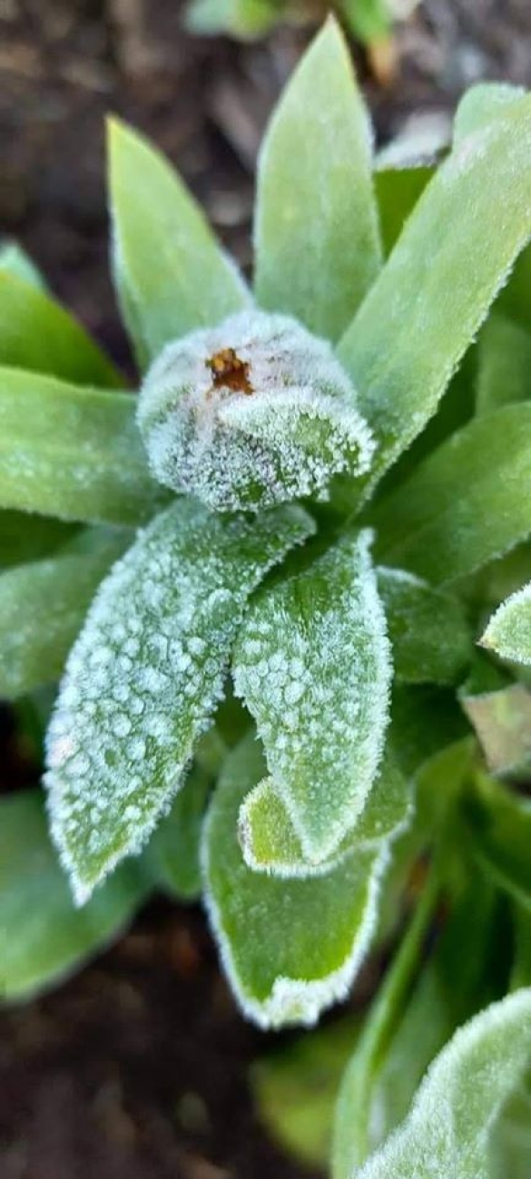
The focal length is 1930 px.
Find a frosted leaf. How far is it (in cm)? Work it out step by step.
Pixel: (152, 677)
Edges: (73, 889), (222, 518)
Size in the image = √((222 - 73)² + (889 - 518)²) = 400 px
Real size ≈ 3.6 cm
Depth = focal length · real size / size in the image = 1930 · 3.6 / 400 = 17.4 cm
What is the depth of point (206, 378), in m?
0.172
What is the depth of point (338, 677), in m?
0.168
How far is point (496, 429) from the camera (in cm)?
18.6
